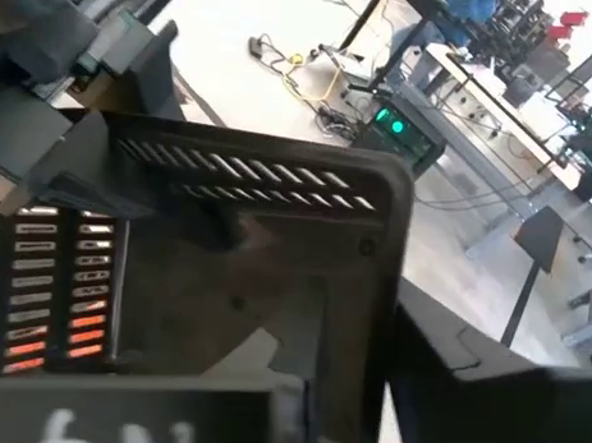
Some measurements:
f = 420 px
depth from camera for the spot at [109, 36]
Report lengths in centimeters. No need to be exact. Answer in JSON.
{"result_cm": 14}
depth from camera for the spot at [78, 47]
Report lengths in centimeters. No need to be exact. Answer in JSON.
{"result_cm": 13}
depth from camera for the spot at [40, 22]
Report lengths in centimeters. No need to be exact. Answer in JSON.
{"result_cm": 12}
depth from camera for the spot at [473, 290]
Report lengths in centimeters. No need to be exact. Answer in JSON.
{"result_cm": 253}
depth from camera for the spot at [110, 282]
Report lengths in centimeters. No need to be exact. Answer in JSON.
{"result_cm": 19}
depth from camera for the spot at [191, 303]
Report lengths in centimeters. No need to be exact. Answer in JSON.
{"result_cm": 17}
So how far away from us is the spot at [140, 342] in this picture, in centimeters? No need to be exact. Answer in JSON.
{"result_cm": 19}
